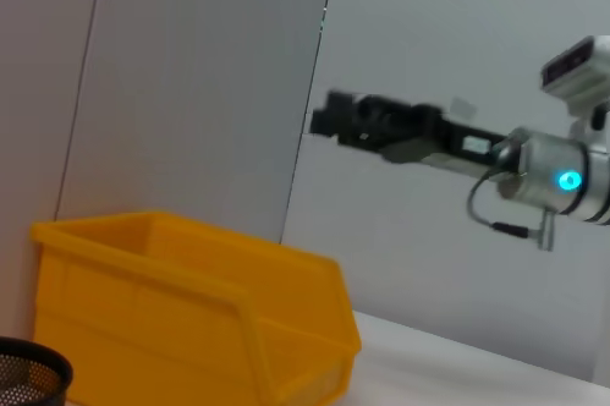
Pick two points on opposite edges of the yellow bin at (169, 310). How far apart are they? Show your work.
Actual size ≈ 22.9 cm
Edge pixels: (37, 309), (350, 309)
Apparent size = 350 − 37 = 313 px
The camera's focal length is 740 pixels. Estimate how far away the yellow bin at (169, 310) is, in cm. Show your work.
Depth = focal length × actual size ÷ apparent size = 740 × 22.9 ÷ 313 = 54.1 cm
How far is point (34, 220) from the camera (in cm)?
54.4
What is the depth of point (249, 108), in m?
0.810
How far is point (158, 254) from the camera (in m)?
0.648
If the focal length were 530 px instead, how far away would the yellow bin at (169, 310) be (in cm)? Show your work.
Depth = focal length × actual size ÷ apparent size = 530 × 22.9 ÷ 313 = 38.8 cm
